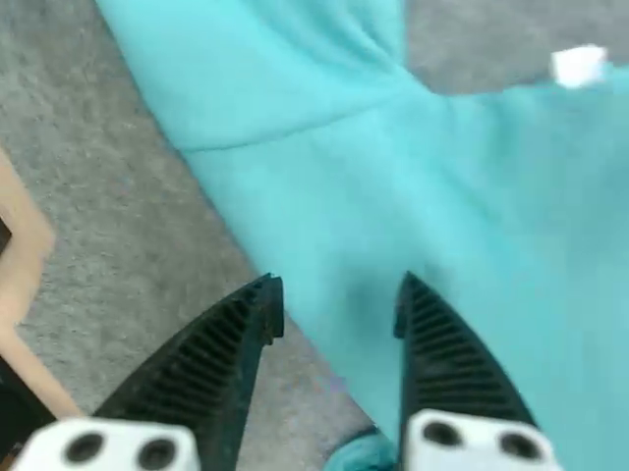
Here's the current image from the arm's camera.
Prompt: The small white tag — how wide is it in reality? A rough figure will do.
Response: 0.02m

